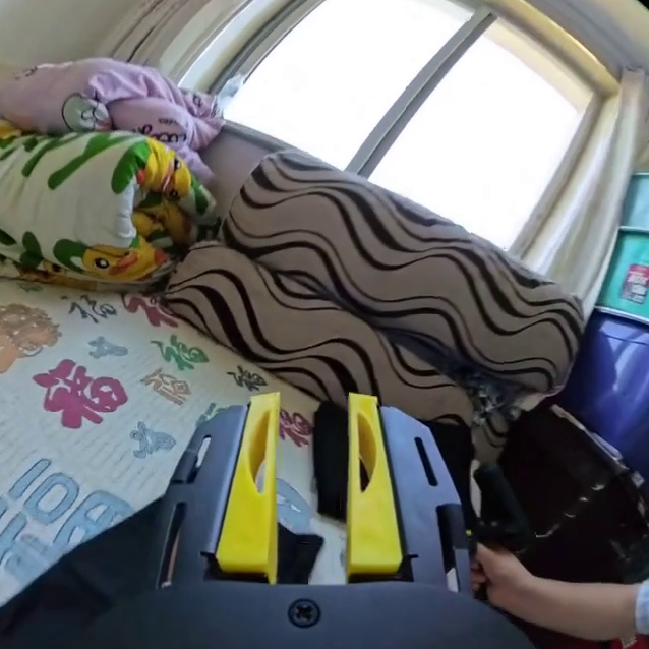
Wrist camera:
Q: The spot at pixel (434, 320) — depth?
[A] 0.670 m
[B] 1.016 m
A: [A]
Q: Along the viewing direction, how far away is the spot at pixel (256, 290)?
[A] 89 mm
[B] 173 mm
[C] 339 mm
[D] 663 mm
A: [D]
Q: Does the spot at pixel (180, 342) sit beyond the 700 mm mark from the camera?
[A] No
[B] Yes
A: [A]
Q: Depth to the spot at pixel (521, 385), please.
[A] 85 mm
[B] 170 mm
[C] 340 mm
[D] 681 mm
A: [D]
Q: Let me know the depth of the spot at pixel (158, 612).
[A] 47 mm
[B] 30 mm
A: [B]
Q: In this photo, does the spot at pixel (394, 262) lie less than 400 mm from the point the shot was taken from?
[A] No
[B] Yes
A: [A]
